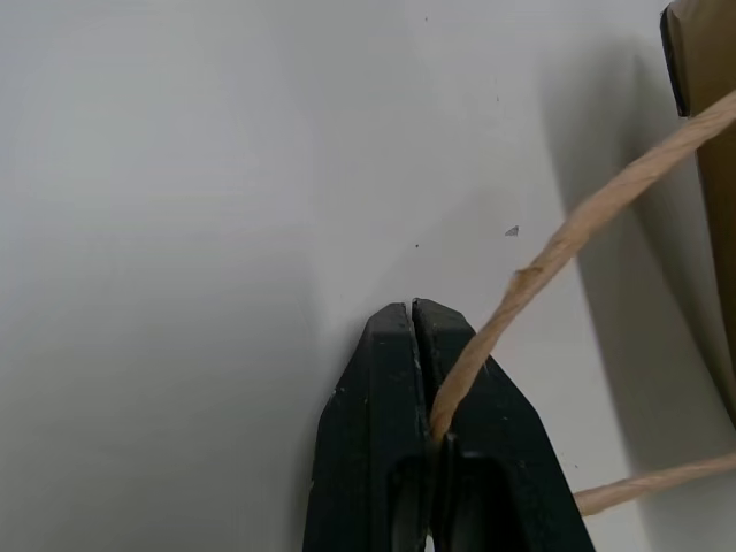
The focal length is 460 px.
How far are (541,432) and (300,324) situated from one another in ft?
0.160

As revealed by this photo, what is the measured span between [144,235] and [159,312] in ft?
0.048

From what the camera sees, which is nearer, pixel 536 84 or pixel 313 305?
pixel 313 305

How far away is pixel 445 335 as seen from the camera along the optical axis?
74 millimetres

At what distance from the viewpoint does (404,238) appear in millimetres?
108

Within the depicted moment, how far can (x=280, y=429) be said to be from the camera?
0.279ft

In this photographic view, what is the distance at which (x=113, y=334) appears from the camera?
7.9 cm

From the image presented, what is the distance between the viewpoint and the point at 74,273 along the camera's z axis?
0.256 feet

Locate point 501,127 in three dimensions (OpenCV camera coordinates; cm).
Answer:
(4.1, -4.4, 13.4)

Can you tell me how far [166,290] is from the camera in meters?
0.083

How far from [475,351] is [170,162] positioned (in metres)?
0.067

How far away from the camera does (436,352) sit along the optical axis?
71 mm

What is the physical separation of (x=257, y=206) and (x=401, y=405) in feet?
0.169

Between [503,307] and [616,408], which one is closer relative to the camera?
[503,307]

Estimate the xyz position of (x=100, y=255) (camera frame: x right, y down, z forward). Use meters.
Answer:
(-0.047, -0.004, 0.080)

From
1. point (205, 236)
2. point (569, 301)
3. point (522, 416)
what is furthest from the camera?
point (569, 301)

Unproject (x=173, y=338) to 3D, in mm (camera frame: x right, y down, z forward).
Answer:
(-34, 11, 82)

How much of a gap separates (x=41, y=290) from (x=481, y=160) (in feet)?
0.351

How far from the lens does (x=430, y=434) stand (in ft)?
0.204

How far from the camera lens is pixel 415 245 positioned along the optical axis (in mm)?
109

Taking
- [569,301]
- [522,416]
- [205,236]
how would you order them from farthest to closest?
1. [569,301]
2. [205,236]
3. [522,416]

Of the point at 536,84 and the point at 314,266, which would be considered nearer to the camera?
the point at 314,266

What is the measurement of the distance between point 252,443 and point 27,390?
3.8cm
